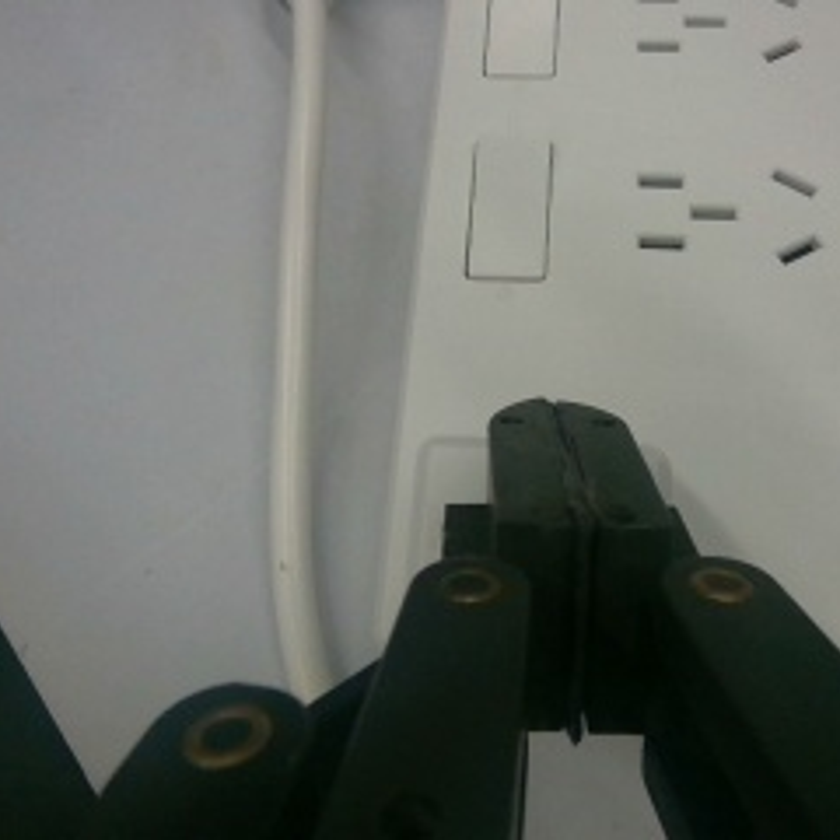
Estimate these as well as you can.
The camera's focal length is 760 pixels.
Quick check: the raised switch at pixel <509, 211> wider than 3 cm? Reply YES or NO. NO
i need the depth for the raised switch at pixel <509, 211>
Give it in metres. 0.133
